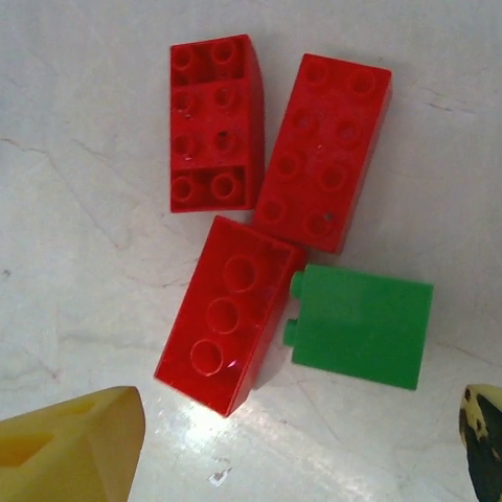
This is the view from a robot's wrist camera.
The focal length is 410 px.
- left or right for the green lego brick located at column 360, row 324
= right
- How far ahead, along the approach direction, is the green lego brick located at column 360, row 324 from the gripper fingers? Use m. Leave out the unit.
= 0.033
